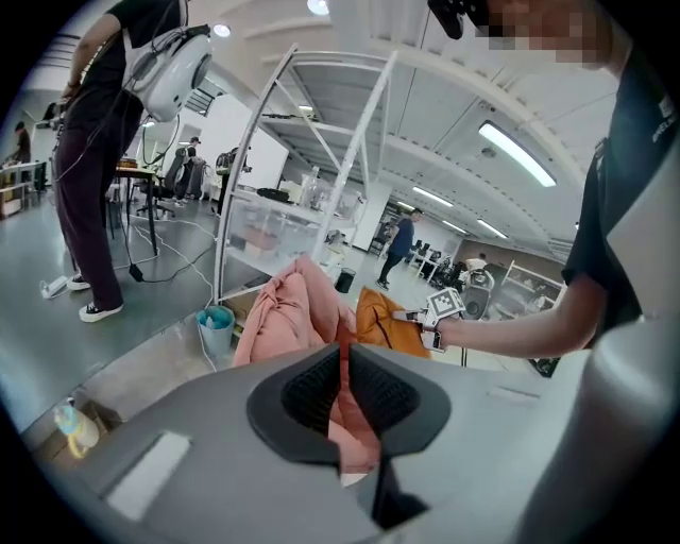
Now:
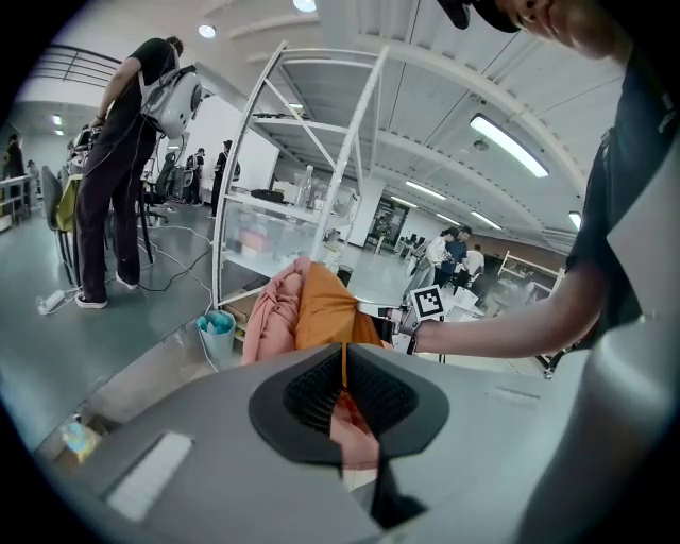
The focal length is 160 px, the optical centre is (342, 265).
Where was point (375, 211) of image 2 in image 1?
[381, 216]
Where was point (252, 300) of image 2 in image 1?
[252, 297]
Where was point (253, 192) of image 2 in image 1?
[259, 191]
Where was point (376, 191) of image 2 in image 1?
[383, 196]
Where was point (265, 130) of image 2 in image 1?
[273, 130]
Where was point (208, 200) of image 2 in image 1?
[216, 197]
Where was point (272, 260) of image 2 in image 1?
[275, 259]
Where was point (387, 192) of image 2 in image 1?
[394, 197]
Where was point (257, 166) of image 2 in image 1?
[265, 165]
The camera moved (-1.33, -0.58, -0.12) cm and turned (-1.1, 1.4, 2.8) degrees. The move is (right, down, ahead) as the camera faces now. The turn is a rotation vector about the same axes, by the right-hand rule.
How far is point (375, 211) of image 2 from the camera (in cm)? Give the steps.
In image 1: (381, 216)
Lens distortion: small
Without the rotation = (381, 216) rotated by (1.1, -1.4, -2.8) degrees = (375, 211)
Parallax in x = 375 − 375 = 0 px, too small to triangulate
Estimated depth ≈ 469.9 cm
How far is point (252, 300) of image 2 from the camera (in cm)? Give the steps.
In image 1: (252, 297)
Lens distortion: too large to triangulate
Estimated depth ≈ 107.2 cm
